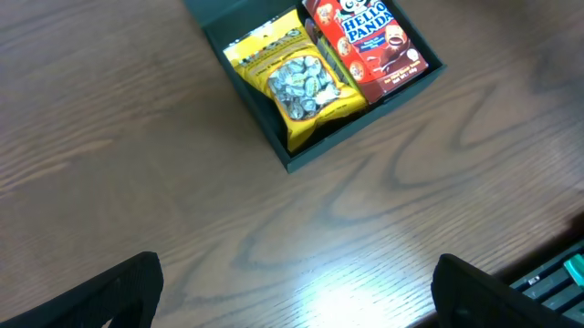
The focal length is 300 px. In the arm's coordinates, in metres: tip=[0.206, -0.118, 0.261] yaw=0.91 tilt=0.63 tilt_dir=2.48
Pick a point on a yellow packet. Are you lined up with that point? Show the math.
Yellow packet: pixel (275, 57)
Where the gripper would land if it went straight down: (292, 231)
Gap right in the picture ~ -0.025 m
Gap up in the picture ~ 0.208 m
Picture right, in the arm's axes = (cos(yaw), sin(yaw)) = (cos(0.91), sin(0.91)) = (0.614, 0.790)
Picture up, in the arm's axes = (-sin(yaw), cos(yaw)) = (-0.790, 0.614)
Move = gap right * picture right + gap up * picture up = -0.025 * (0.614, 0.790) + 0.208 * (-0.790, 0.614) = (-0.180, 0.108) m
Goal = tip + move = (0.206, -0.118) + (-0.180, 0.108) = (0.026, -0.010) m
Distance to move = sqrt((-0.180)**2 + 0.108**2) = 0.210 m
Lined up (within 0.02 m)? 0.210 >= 0.02, so no
